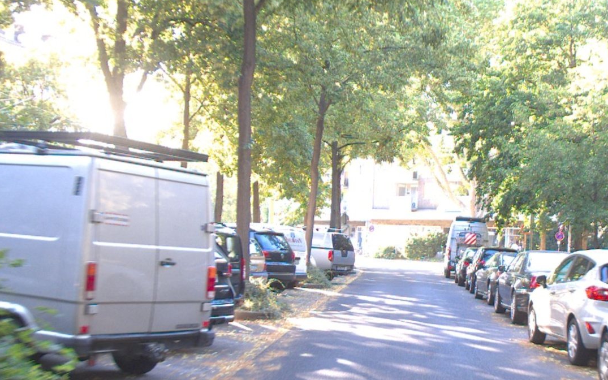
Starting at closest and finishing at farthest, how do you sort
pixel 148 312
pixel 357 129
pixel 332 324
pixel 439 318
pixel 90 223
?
1. pixel 90 223
2. pixel 148 312
3. pixel 332 324
4. pixel 439 318
5. pixel 357 129

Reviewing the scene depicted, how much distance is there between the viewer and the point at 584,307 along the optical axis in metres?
11.5

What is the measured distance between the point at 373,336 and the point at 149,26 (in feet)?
47.4

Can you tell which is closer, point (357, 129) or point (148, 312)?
point (148, 312)

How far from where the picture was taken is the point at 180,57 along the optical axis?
27002 millimetres

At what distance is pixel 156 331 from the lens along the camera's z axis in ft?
29.7

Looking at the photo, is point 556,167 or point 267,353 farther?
point 556,167

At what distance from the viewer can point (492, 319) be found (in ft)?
58.6

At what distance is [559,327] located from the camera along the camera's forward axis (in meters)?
13.2

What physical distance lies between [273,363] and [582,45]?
27130mm

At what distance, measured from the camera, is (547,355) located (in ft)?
39.6

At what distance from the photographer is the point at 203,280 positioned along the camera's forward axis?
948 centimetres

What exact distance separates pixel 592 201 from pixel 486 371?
1951 cm

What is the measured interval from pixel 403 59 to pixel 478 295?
24.5 ft

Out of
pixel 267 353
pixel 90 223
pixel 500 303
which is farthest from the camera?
pixel 500 303

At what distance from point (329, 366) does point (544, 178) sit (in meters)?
18.9

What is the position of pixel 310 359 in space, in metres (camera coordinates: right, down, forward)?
(0.08, 2.03, 11.47)

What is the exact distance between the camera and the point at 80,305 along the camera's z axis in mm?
8215

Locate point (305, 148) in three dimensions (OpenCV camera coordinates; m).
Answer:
(0.07, -1.60, 37.11)

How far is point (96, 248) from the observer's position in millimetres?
8320

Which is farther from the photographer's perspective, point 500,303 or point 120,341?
point 500,303

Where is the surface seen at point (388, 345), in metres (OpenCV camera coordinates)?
(1.21, 2.13, 12.96)

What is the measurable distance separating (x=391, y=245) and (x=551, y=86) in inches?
1724
